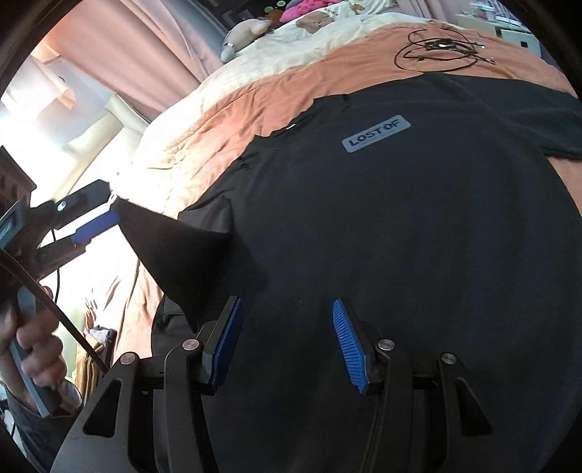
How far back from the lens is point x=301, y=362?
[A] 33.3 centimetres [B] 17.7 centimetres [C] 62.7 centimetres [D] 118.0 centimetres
[B]

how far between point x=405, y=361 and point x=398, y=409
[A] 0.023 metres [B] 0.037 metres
[A]

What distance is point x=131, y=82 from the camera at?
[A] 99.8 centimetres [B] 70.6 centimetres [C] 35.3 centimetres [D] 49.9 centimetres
[A]

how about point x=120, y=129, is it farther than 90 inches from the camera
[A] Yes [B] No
[B]

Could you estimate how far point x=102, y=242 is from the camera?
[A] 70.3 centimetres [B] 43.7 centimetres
[A]

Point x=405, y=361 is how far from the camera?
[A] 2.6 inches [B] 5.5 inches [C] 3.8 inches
[A]

